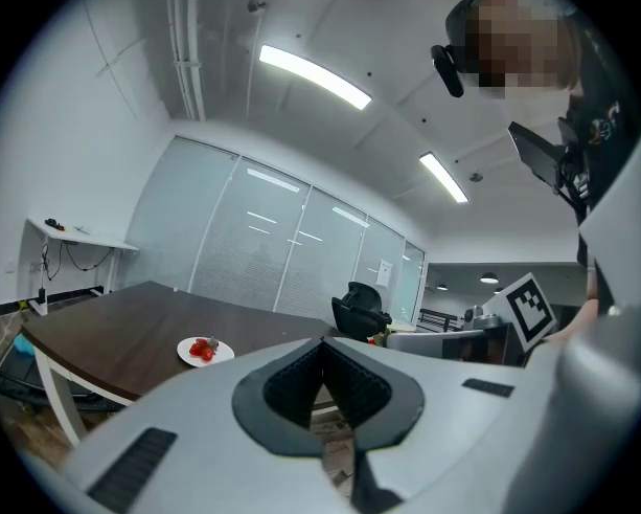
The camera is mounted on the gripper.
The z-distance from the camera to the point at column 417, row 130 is 1.78 m.
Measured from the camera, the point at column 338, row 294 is 2.30 m away.
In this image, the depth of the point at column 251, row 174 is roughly 1.83 m.
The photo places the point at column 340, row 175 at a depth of 2.42 m.
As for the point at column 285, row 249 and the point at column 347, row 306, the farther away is the point at column 285, row 249.
